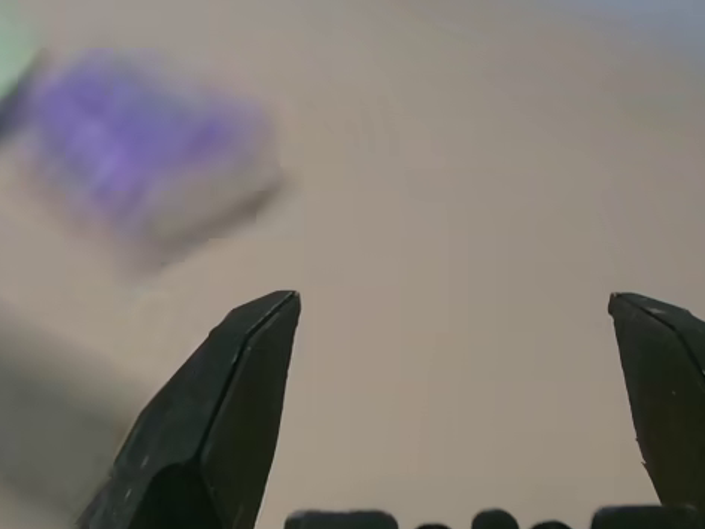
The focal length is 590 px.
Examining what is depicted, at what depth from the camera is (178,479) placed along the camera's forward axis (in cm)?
7.7

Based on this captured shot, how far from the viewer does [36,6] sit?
558mm

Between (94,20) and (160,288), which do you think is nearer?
(160,288)

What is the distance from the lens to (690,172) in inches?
22.74

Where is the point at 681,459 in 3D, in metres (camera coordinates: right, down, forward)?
(0.052, 0.031, 0.089)

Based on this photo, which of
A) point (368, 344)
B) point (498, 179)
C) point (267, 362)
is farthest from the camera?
point (498, 179)

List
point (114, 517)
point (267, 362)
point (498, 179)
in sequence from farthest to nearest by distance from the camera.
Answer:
point (498, 179), point (267, 362), point (114, 517)

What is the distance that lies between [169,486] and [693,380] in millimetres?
77

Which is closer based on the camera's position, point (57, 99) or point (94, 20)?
point (57, 99)

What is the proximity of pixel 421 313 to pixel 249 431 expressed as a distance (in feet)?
0.898

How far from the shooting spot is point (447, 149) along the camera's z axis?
20.16 inches

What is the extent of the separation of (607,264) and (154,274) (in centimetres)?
32.3

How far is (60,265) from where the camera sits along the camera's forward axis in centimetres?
33.9

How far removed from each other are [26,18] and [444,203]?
409 millimetres

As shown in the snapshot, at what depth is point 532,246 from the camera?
0.434 metres

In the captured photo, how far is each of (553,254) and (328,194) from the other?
0.174 m

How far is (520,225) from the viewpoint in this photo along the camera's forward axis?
0.451m

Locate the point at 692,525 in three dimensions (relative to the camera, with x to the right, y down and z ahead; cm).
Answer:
(3.6, 2.7, 5.9)

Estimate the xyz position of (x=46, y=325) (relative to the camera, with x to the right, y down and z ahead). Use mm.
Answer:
(-154, 31, 307)

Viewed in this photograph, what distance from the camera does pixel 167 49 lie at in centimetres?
54.4

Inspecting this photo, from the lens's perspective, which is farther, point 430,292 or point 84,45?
point 84,45

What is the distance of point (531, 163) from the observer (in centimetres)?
52.6

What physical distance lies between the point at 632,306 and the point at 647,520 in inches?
2.32
